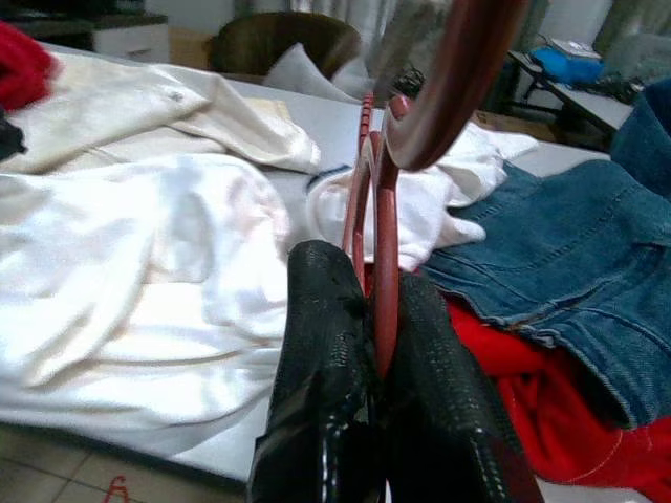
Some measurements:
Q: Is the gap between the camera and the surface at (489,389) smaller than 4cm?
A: no
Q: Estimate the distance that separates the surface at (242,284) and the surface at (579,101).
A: 128.1cm
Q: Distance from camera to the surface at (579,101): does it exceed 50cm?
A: yes
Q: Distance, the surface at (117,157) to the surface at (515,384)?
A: 34.5cm
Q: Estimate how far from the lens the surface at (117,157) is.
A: 35.8cm
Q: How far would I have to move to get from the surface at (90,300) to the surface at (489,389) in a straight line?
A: 22.5cm
